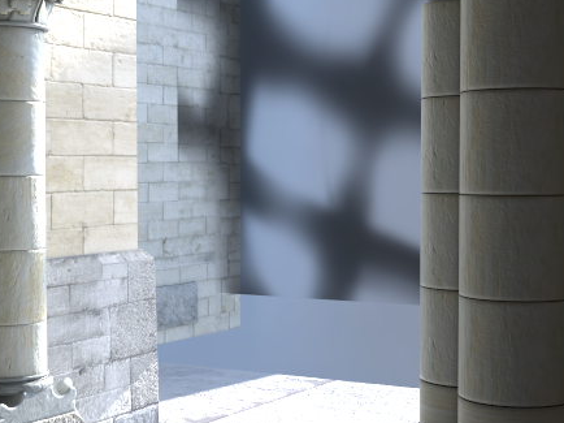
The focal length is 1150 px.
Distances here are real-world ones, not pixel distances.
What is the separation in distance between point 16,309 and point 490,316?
5.33ft

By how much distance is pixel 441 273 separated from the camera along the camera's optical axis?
278 centimetres

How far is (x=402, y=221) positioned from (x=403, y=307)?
473 centimetres

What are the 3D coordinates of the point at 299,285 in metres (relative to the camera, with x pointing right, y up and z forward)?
(0.08, -0.32, 4.96)

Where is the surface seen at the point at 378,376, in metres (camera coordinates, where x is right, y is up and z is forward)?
(0.80, -1.36, 9.48)

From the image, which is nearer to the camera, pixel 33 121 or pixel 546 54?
pixel 546 54

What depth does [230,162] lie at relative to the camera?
5.12 metres

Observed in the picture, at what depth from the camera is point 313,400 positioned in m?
5.59

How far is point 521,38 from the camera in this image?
250 cm

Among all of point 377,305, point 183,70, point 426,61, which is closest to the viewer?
point 426,61

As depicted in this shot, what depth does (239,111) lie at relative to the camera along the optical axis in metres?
5.09

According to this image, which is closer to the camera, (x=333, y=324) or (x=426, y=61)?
(x=426, y=61)

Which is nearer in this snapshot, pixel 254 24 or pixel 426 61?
pixel 426 61

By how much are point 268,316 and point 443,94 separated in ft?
24.1

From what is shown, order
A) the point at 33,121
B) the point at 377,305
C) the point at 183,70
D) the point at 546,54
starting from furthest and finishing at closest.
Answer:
the point at 377,305 → the point at 183,70 → the point at 33,121 → the point at 546,54

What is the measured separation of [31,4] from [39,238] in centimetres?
72

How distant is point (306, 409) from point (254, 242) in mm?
878

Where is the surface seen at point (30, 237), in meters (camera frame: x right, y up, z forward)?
(-0.78, -0.08, 3.57)

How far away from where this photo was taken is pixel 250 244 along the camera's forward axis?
16.7ft

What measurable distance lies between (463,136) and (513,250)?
29cm

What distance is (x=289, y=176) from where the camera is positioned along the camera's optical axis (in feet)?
16.3

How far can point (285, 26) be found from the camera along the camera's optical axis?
4.96 m

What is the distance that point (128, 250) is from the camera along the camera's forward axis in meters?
4.63
